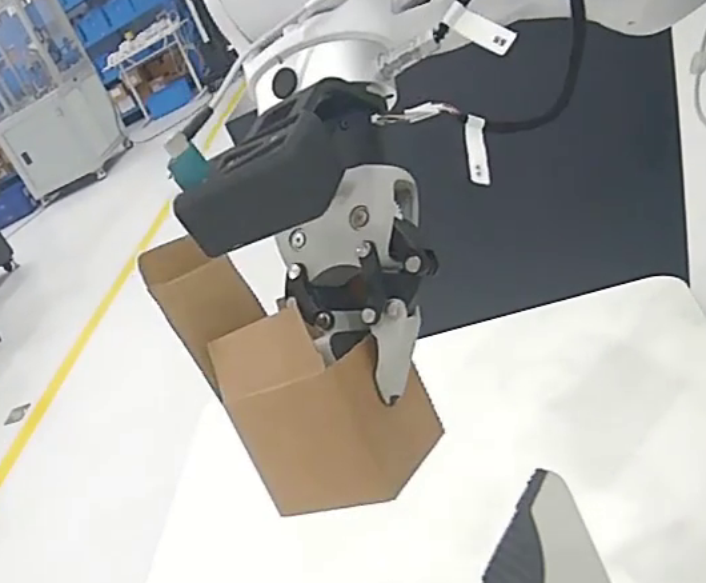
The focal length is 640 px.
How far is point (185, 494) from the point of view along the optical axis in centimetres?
74.5

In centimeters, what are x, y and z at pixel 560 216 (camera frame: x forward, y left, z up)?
(136.9, -37.9, 13.0)

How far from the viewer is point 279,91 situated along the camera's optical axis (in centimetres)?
38.1

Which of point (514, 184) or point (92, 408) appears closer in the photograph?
point (514, 184)

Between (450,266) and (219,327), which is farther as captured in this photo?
(450,266)

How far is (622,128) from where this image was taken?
1299mm

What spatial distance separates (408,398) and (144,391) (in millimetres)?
2179

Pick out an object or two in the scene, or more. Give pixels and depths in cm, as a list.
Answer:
- carton (347, 439): 34.7 cm

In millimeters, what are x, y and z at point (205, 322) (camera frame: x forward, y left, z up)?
(377, 85, -16)

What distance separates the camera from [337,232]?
36.2 centimetres

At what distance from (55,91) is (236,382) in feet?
20.988

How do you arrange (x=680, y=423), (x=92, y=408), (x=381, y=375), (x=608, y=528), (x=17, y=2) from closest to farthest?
1. (x=381, y=375)
2. (x=608, y=528)
3. (x=680, y=423)
4. (x=92, y=408)
5. (x=17, y=2)

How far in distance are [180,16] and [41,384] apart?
5.378m

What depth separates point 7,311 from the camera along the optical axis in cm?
387.2

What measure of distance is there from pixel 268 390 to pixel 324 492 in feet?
0.223

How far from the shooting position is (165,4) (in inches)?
274.80

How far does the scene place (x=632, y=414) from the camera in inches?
25.27

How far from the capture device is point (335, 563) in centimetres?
59.1
